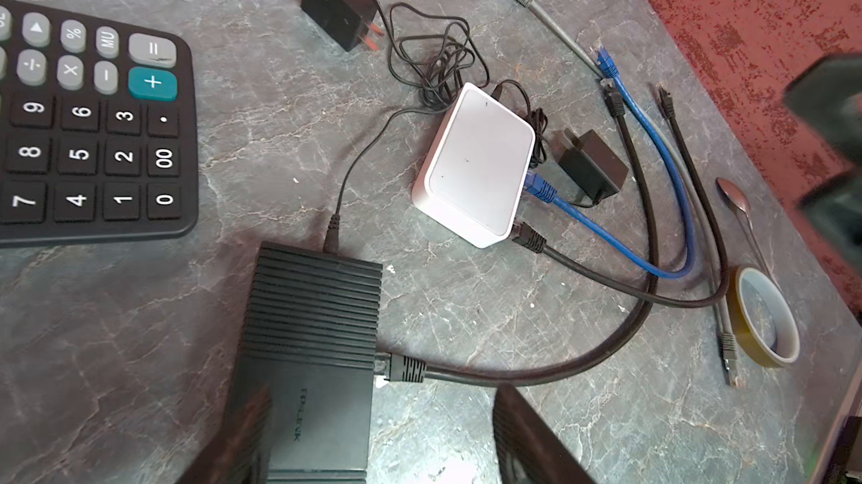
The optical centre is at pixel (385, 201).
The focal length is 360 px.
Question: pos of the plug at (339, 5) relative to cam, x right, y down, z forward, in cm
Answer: (-3.1, -13.1, 25.3)

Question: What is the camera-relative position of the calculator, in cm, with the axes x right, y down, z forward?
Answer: (-15.9, -4.2, 16.5)

